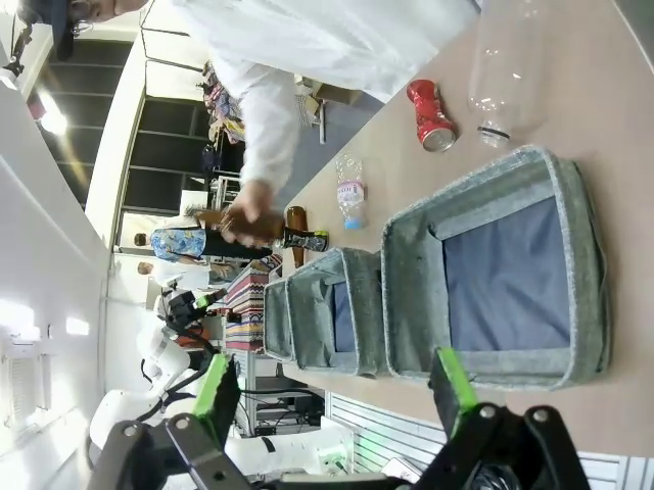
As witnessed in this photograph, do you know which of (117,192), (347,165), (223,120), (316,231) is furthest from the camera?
(117,192)

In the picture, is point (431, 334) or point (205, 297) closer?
point (431, 334)

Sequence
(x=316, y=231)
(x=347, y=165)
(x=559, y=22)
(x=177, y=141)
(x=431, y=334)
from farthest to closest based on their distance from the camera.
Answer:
1. (x=177, y=141)
2. (x=316, y=231)
3. (x=347, y=165)
4. (x=431, y=334)
5. (x=559, y=22)

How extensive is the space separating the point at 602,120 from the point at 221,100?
97.78 inches

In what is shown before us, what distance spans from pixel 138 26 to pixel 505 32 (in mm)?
6017

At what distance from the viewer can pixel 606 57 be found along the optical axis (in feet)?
0.905

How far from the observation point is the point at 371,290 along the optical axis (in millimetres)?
602

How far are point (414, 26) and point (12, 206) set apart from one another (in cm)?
296.8

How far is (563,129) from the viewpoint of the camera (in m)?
0.343

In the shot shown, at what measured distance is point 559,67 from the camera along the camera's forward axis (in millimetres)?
339

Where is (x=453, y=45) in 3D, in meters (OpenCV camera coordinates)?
(0.208, -0.341, 0.521)

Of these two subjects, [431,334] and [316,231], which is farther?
[316,231]

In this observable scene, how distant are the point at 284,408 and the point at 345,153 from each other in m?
2.241

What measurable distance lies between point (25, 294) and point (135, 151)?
152.59 inches

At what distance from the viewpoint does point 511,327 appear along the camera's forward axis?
1.292 feet

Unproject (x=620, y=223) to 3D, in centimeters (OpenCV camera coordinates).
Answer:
(28.4, -2.8, 27.7)

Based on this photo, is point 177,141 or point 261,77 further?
point 177,141

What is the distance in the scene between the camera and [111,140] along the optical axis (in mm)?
4876

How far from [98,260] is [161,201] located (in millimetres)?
1511

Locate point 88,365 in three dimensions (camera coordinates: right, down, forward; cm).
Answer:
(-314.5, 150.3, 400.0)

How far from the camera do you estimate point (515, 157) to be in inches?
12.48

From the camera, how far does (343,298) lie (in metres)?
0.812

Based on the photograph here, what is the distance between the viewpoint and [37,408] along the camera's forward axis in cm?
228.5
